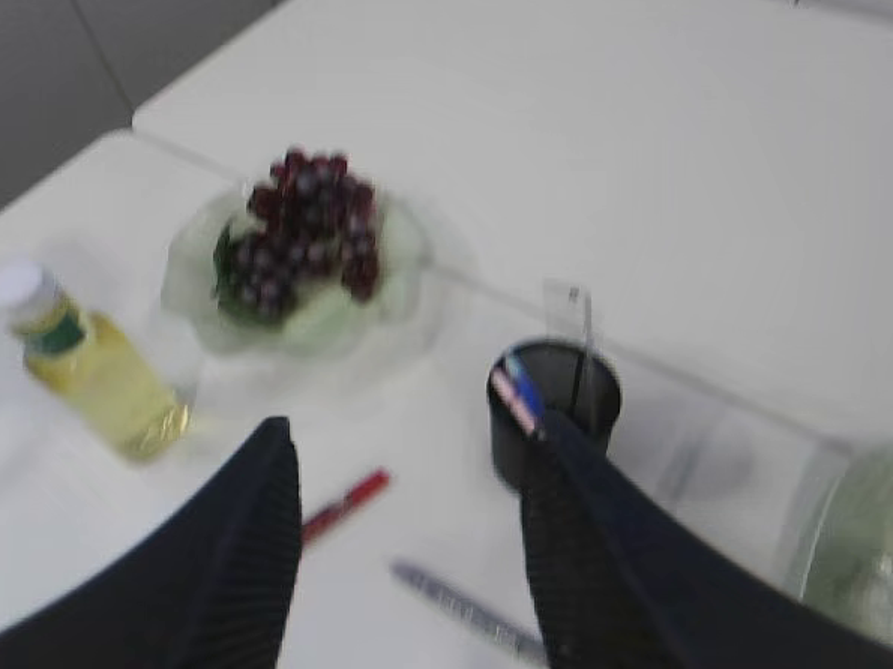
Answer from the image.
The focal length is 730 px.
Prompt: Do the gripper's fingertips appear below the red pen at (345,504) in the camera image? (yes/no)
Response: No.

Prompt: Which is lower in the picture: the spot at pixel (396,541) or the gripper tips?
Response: The spot at pixel (396,541).

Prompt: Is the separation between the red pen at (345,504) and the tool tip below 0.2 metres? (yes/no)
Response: No.

